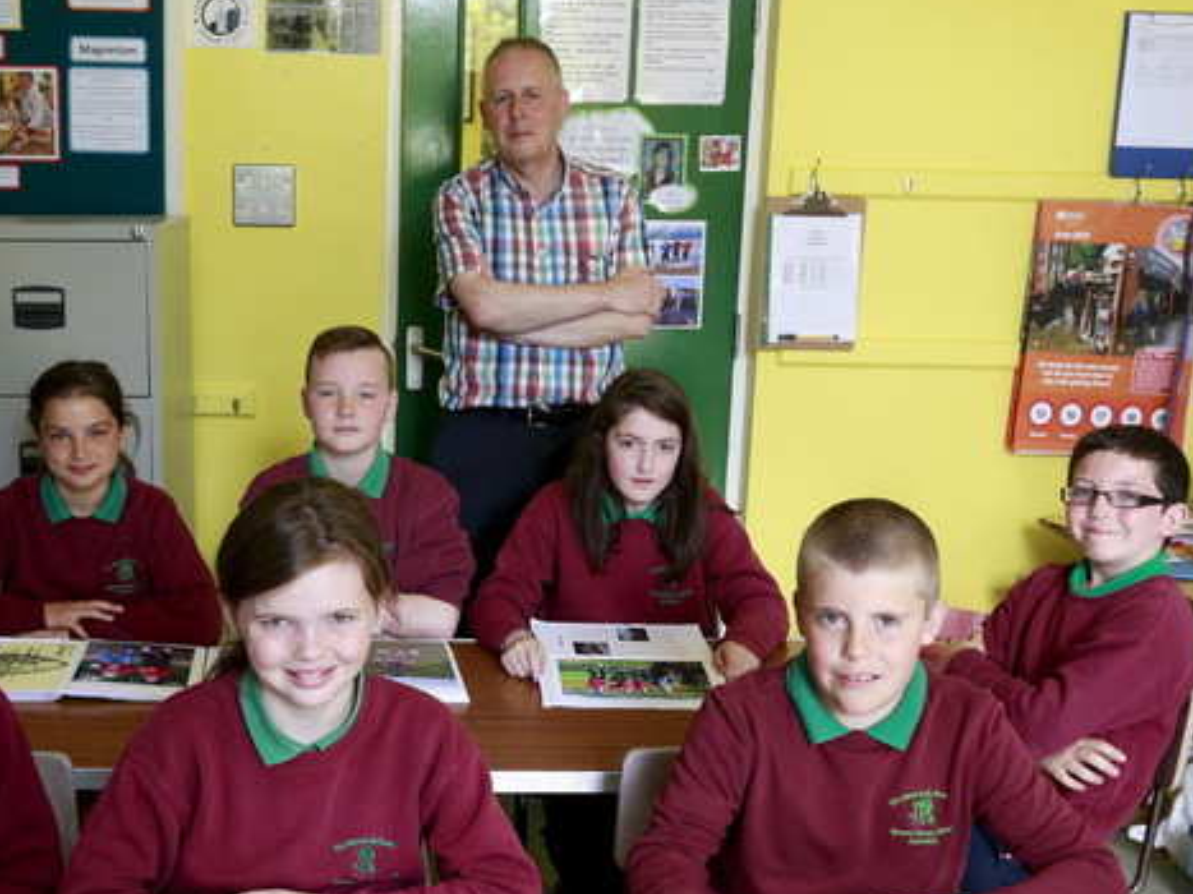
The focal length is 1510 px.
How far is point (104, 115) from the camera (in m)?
4.180
